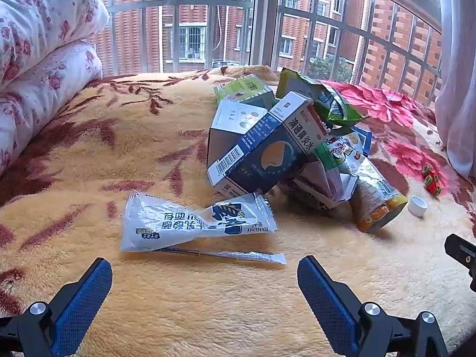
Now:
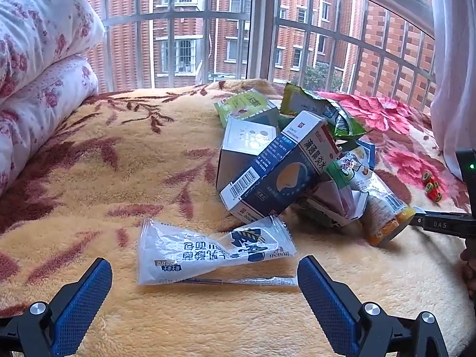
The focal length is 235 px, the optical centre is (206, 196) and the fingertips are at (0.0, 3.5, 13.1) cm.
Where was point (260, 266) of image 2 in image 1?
[239, 240]
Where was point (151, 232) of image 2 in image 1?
[135, 203]
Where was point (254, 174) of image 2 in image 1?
[239, 151]
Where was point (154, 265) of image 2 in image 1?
[135, 233]
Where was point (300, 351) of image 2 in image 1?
[272, 329]
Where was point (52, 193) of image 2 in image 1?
[51, 170]
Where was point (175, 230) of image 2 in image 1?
[158, 202]
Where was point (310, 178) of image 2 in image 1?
[296, 158]
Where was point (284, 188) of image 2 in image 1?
[270, 166]
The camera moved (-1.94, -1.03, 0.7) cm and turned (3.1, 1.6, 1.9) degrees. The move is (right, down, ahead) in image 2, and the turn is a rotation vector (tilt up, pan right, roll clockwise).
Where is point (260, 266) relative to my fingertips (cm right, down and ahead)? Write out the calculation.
Same point in image 1: (239, 240)
Lens distortion: small
Without the rotation = (239, 240) rotated by (-3.1, -1.6, -1.9) degrees = (234, 252)
Parallax in x = 234 - 260 = -26 px
Pixels from centre = 234 - 206 = 28 px
Depth = (focal length × move right - pixels from centre × move ahead) / parallax = (235 × (-1.94) - 28 × 0.7) / (-26) = (-455.9 - 19.6) / (-26) = -475.5 / (-26) = 18.3 cm
Right of the camera ≈ 4.4 cm
Down from the camera ≈ 5.7 cm
Offset = (right, down, depth) - fingertips = (4.4, 5.7, 18.3) - (0.0, 3.5, 13.1) = (4.4, 2.2, 5.2) cm
Would closing now pinch that exact spot? no
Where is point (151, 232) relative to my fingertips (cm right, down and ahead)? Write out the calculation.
Same point in image 1: (135, 203)
Lens distortion: small
Without the rotation = (135, 203) rotated by (-3.1, -1.6, -1.9) degrees = (128, 218)
Parallax in x = 128 - 151 = -23 px
Pixels from centre = 128 - 206 = -78 px
Depth = (focal length × move right - pixels from centre × move ahead) / parallax = (235 × (-1.94) - (-78) × 0.7) / (-23) = (-455.9 - (-54.6)) / (-23) = -401.3 / (-23) = 17.4 cm
Right of the camera = (x - centre x) × depth / focal length = (151 - 206) × 17.4 / 235 = -4.1 cm
Down from the camera = (y - centre y) × depth / focal length = (232 - 196) × 17.4 / 235 = 2.7 cm
Offset = (right, down, depth) - fingertips = (-4.1, 2.7, 17.4) - (0.0, 3.5, 13.1) = (-4.1, -0.8, 4.3) cm
Would closing now pinch that exact spot? no
